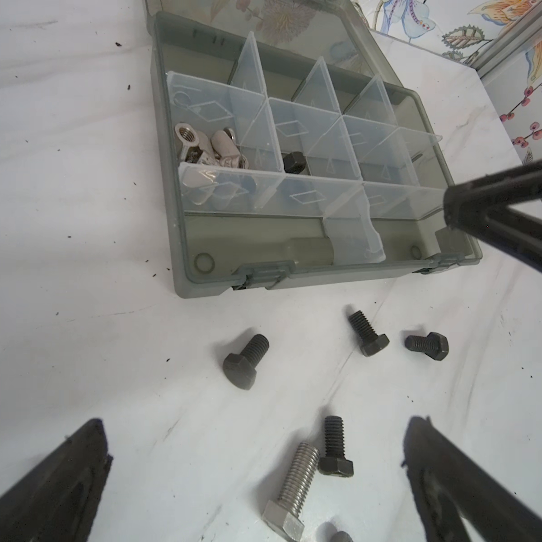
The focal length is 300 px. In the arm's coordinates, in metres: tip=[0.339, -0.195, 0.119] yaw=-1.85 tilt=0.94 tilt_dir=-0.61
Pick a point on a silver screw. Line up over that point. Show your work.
Silver screw: pixel (281, 514)
Going straight down, the gripper lands at: (179, 420)
Error right in the image ~ 0.058 m
Error up in the image ~ -0.046 m
Image right, in the arm's axes = (cos(yaw), sin(yaw)) = (cos(-1.85), sin(-1.85)) = (-0.276, -0.961)
Image up, in the arm's axes = (-sin(yaw), cos(yaw)) = (0.961, -0.276)
Move = error right * image right + error up * image up = 0.058 * (-0.276, -0.961) + (-0.046) * (0.961, -0.276) = (-0.060, -0.043) m
Target = tip + move = (0.339, -0.195) + (-0.060, -0.043) = (0.279, -0.238) m
Length of the move = sqrt((-0.060)**2 + (-0.043)**2) = 0.074 m
Lined up before moving (within 0.02 m)? 0.074 >= 0.02, so no
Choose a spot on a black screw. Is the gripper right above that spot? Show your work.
Black screw: pixel (374, 341)
Going straight down, the gripper lands at: (179, 420)
Error right in the image ~ 0.150 m
Error up in the image ~ 0.052 m
Image right, in the arm's axes = (cos(yaw), sin(yaw)) = (cos(-1.85), sin(-1.85)) = (-0.276, -0.961)
Image up, in the arm's axes = (-sin(yaw), cos(yaw)) = (0.961, -0.276)
Move = error right * image right + error up * image up = 0.150 * (-0.276, -0.961) + 0.052 * (0.961, -0.276) = (0.009, -0.159) m
Target = tip + move = (0.339, -0.195) + (0.009, -0.159) = (0.348, -0.354) m
Length of the move = sqrt(0.009**2 + (-0.159)**2) = 0.159 m
Lined up (within 0.02 m)? 0.159 >= 0.02, so no
